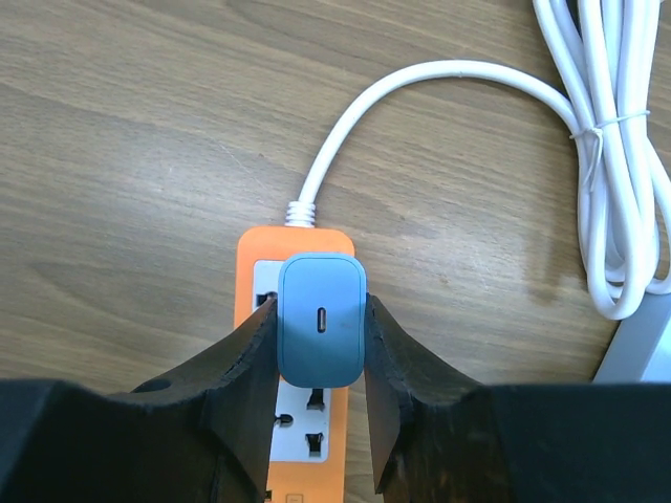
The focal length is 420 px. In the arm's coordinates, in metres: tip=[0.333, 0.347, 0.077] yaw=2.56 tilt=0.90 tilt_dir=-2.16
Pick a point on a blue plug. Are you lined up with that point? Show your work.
Blue plug: at (322, 285)
Spot straight below the gripper: (323, 308)
Error right in the picture ≈ 0.001 m
Error up in the picture ≈ 0.010 m
Picture right, in the arm's axes = (cos(yaw), sin(yaw)) = (cos(2.56), sin(2.56)) = (-0.836, 0.549)
Picture up, in the arm's axes = (-sin(yaw), cos(yaw)) = (-0.549, -0.836)
Move = error right · picture right + error up · picture up = 0.001 · (-0.836, 0.549) + 0.010 · (-0.549, -0.836) = (-0.006, -0.008) m
New position = tip + move = (0.333, 0.347) + (-0.006, -0.008) = (0.327, 0.339) m
Length of the move = √((-0.006)² + (-0.008)²) = 0.010 m
Lined up (within 0.02 m)? 0.010 < 0.02, so yes
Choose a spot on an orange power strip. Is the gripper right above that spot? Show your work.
Orange power strip: at (295, 482)
Spot straight below the gripper: (323, 308)
Error right in the picture ≈ -0.013 m
Error up in the picture ≈ -0.075 m
Picture right, in the arm's axes = (cos(yaw), sin(yaw)) = (cos(2.56), sin(2.56)) = (-0.836, 0.549)
Picture up, in the arm's axes = (-sin(yaw), cos(yaw)) = (-0.549, -0.836)
Move = error right · picture right + error up · picture up = -0.013 · (-0.836, 0.549) + (-0.075) · (-0.549, -0.836) = (0.052, 0.056) m
New position = tip + move = (0.333, 0.347) + (0.052, 0.056) = (0.385, 0.403) m
Length of the move = √(0.052² + 0.056²) = 0.076 m
Lined up (within 0.02 m)? 0.076 ≥ 0.02, so no
